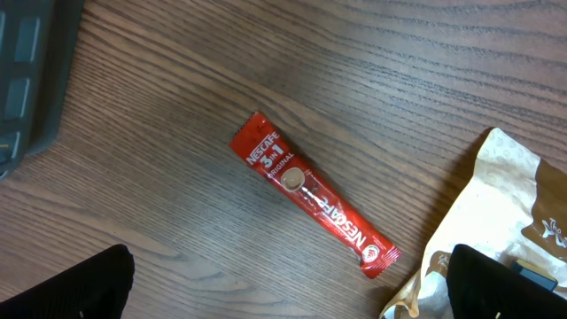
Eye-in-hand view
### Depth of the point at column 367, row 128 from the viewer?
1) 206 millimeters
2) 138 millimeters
1

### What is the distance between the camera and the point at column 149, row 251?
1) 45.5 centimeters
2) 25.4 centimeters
2

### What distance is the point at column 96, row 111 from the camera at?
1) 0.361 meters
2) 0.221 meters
2

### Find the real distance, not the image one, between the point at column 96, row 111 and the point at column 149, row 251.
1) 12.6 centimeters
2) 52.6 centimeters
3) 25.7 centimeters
1

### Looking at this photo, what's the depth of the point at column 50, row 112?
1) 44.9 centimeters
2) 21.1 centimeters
2

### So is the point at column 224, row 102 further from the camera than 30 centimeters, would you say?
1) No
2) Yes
1

